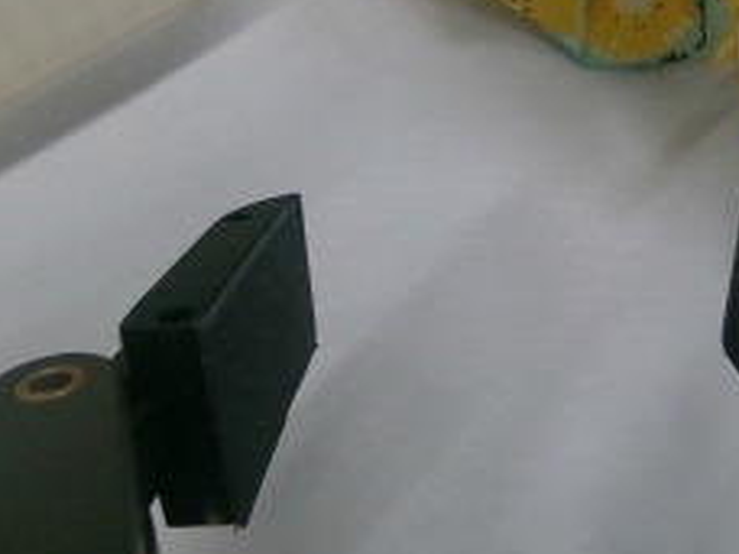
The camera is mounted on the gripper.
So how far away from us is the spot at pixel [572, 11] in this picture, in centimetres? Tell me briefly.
Close to 16.6 cm.

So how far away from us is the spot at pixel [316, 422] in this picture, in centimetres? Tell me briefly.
Close to 14.0 cm.

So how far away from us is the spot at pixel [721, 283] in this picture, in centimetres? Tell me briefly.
Close to 15.7 cm.

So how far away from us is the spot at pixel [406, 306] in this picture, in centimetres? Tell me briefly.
Close to 15.0 cm.

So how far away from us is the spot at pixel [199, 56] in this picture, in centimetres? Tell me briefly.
Close to 17.4 cm.

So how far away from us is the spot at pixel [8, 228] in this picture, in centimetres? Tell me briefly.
Close to 15.3 cm.

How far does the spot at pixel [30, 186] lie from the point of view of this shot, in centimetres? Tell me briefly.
Looks like 15.8 cm.

